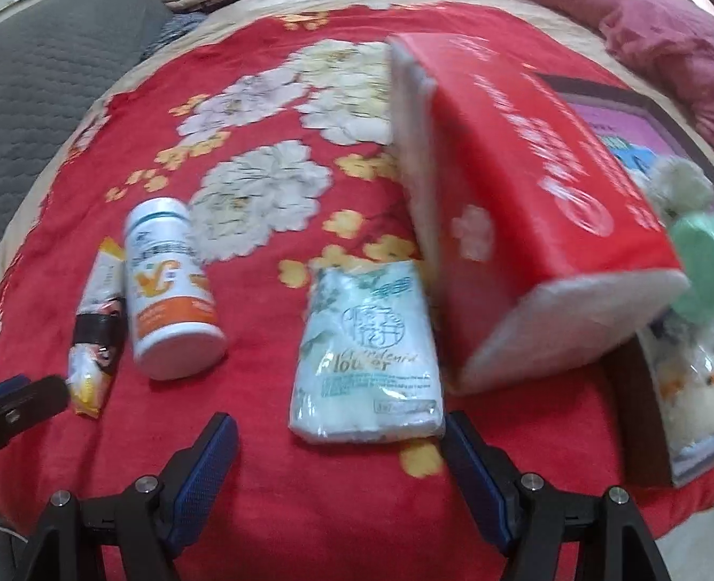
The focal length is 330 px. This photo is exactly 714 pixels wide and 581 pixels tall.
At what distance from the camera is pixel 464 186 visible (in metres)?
0.097

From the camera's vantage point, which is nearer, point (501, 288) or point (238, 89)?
point (501, 288)

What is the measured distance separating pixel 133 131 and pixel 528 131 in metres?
0.497

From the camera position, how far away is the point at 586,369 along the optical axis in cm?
12.4

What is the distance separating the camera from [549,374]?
0.122 metres

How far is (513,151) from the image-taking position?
0.277 feet

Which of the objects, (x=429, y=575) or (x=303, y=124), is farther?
(x=303, y=124)

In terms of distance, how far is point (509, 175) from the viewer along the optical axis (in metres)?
0.081

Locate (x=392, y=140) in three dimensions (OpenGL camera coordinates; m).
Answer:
(0.023, 0.096, -0.193)

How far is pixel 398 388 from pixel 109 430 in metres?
0.169

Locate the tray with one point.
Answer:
(650, 398)

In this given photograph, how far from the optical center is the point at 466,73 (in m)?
0.114

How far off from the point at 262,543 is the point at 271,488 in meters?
0.024

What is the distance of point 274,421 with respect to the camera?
127mm

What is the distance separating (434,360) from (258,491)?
0.087m

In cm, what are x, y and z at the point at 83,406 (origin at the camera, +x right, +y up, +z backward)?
(-15.9, -6.2, -13.2)

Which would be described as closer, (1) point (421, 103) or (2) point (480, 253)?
(2) point (480, 253)

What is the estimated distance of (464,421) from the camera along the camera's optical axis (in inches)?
3.99
